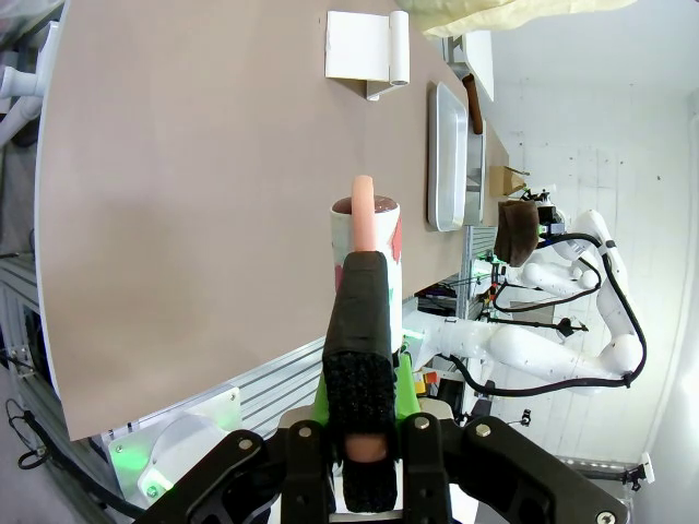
**Can you tell if the black-sleeved pink stick near x=360, y=296 is more than 0.06 metres away from the camera?**
Yes

**what depth is pixel x=689, y=406 at
[m] Number only.**
2.85

**Say which is nearer to the lens: pixel x=91, y=85 or pixel x=388, y=95.**
pixel x=91, y=85

**Figure out whether pixel x=553, y=154 or pixel x=435, y=305 is nearer the camera.**
pixel x=435, y=305

